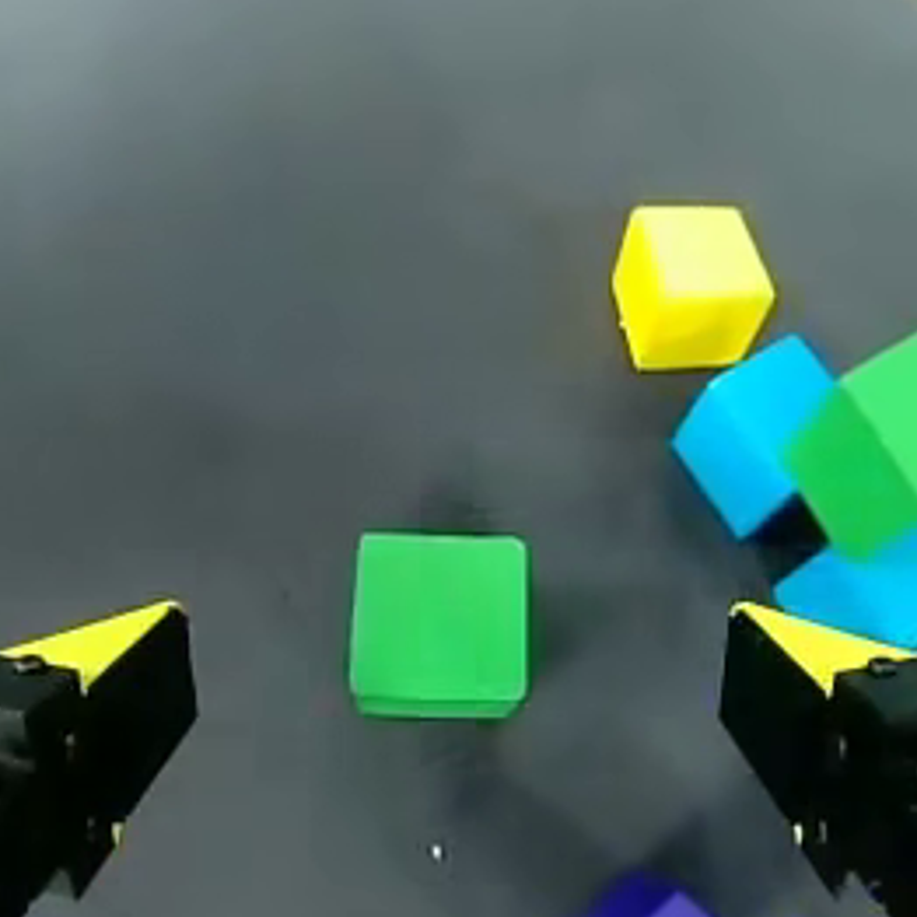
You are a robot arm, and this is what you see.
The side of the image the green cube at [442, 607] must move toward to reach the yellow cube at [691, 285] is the right.
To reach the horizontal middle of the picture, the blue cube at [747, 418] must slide left.
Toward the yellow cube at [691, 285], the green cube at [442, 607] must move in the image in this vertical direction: up.
